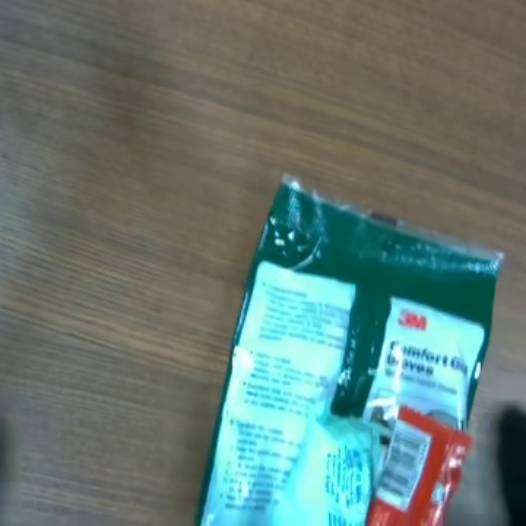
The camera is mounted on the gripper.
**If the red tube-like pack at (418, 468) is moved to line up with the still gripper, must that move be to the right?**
No

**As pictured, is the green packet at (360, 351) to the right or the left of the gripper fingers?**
right

